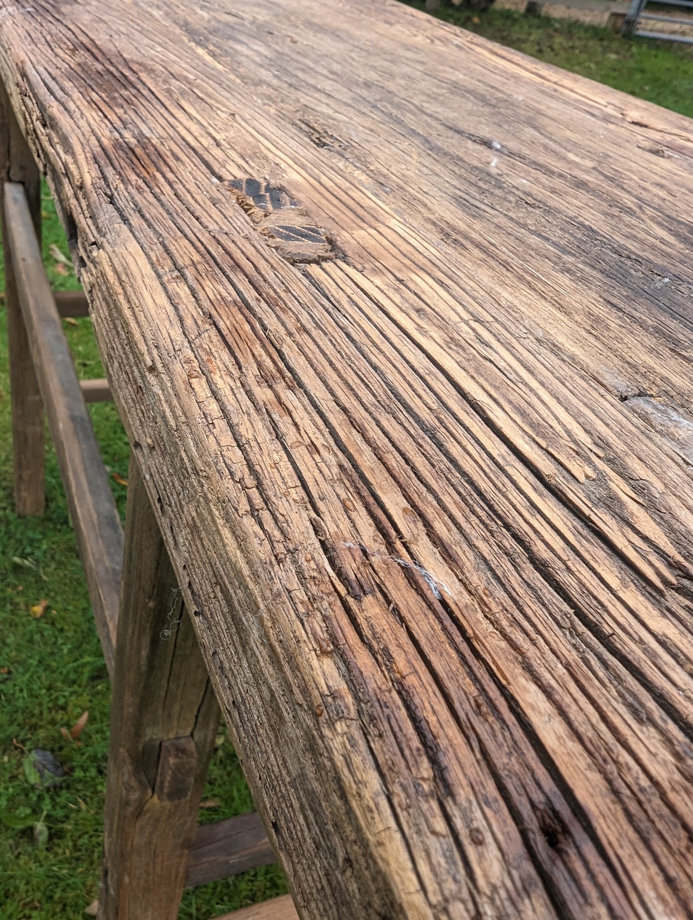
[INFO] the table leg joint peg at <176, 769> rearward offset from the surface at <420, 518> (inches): 10.1
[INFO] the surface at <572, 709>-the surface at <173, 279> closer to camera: surface at <572, 709>
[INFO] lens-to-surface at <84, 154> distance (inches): 27.3
